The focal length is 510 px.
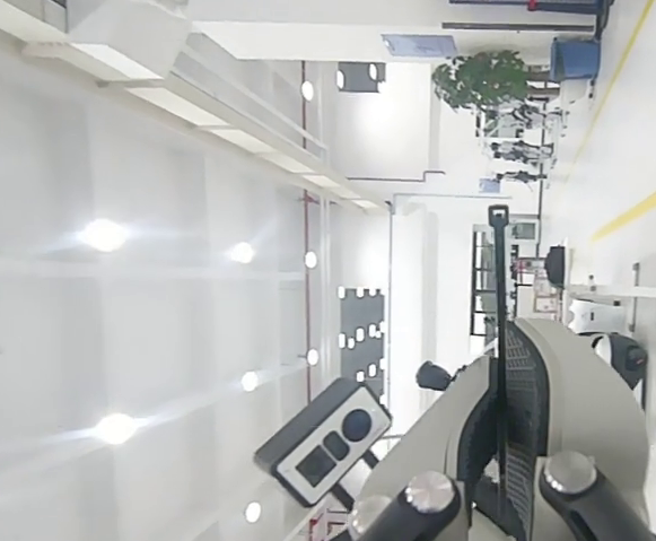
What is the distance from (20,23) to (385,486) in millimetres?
5237

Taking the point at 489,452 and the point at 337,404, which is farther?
the point at 337,404

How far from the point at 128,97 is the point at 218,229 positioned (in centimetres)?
136.6

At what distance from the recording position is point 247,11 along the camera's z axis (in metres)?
5.060

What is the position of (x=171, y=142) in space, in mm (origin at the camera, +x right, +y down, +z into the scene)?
(-1346, -1152, 5906)

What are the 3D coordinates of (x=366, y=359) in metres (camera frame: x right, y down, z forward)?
(0.579, 1.283, 7.257)

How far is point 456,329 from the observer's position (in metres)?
6.762

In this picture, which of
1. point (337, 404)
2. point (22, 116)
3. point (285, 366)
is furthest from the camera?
point (285, 366)

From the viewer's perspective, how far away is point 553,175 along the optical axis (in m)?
6.106

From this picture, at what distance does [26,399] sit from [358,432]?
15.741 ft

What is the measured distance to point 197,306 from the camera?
589.2 cm

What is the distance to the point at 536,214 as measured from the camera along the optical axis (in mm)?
6384

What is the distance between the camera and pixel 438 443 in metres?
0.095

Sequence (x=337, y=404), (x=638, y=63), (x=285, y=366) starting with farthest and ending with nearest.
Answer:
(x=285, y=366), (x=638, y=63), (x=337, y=404)

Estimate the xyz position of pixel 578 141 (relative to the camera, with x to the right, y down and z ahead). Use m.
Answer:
(2.775, -1.473, 5.345)

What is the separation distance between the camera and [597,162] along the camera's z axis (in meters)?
4.378

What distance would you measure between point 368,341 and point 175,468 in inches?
114.13

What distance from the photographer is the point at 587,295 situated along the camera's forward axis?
98.74 inches

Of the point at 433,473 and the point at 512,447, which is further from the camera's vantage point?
the point at 512,447

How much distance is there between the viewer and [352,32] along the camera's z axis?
496.0 cm

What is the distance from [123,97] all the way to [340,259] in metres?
3.027

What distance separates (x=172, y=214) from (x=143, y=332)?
1207 millimetres

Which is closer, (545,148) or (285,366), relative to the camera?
(545,148)
